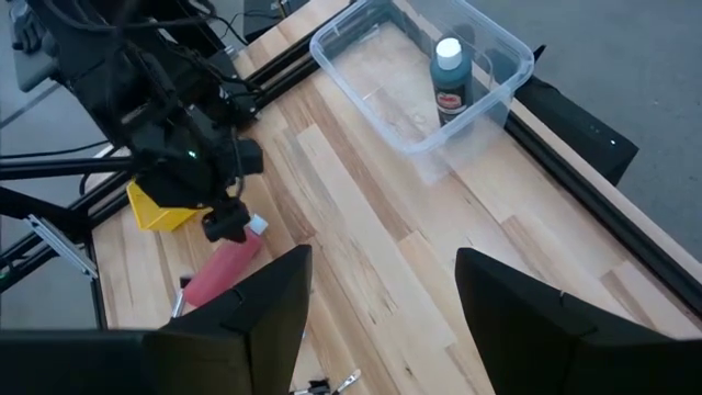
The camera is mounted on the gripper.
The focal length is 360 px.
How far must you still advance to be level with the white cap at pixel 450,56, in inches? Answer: Around 13.5 in forward.
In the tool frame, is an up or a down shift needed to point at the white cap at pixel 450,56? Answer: The gripper should go up.
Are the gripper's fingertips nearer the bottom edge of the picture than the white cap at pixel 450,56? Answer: Yes.
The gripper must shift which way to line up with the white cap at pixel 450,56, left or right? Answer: Confirmed: right.
